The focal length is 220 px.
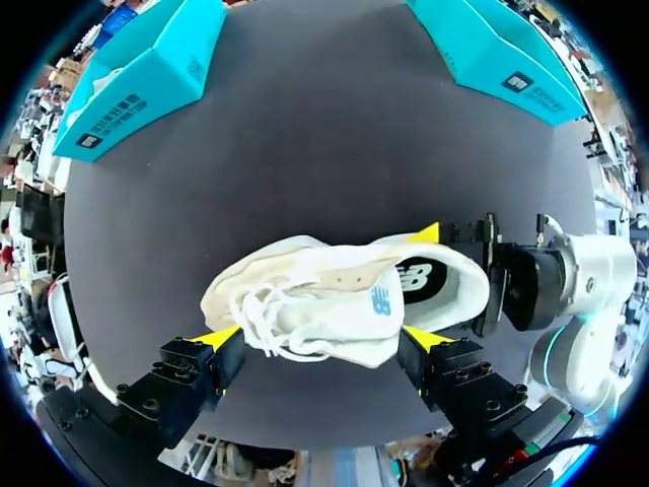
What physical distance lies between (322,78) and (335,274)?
265mm

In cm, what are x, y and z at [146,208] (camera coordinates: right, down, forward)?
(-27.7, -6.3, 24.8)

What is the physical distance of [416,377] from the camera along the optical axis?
0.08m

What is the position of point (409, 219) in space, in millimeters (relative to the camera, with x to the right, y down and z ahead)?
(104, -35, 244)

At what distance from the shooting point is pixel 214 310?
190 mm

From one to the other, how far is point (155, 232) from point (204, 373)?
0.29 meters

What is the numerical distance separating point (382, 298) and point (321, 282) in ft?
0.16

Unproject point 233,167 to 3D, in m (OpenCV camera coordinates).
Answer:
(-0.113, -0.102, 0.242)

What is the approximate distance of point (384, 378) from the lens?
10.31 inches

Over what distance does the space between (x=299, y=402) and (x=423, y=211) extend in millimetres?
326

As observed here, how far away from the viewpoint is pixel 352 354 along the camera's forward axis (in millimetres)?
146

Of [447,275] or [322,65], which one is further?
[322,65]

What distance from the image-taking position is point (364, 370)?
0.856 ft

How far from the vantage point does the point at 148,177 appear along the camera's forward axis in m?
0.24

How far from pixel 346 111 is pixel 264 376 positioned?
383 mm

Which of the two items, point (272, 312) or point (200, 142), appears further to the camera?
point (200, 142)

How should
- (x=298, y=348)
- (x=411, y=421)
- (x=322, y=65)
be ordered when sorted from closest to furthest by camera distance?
(x=298, y=348) → (x=322, y=65) → (x=411, y=421)

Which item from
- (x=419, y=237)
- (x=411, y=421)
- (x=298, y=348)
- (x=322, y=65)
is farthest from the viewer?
(x=411, y=421)

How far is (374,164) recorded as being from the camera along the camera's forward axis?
0.24 meters

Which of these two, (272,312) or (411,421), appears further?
(411,421)

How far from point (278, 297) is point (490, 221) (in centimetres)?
21.5

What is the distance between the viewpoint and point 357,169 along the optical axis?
0.24m

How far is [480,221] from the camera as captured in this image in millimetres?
177
